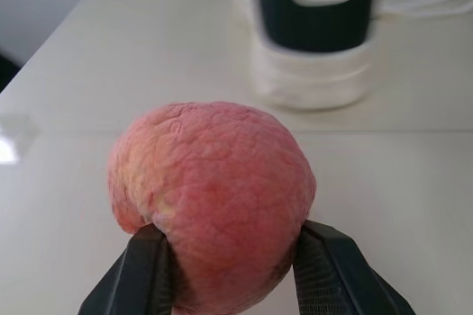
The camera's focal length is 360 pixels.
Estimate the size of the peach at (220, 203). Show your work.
Real span ≈ 5.5 cm
Endpoints: (162, 107), (271, 289)
Apparent span = √((271 − 162)² + (289 − 107)²) = 212 px
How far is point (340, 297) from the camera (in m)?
0.066
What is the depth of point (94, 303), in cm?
6.7
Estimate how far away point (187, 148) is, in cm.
8.3
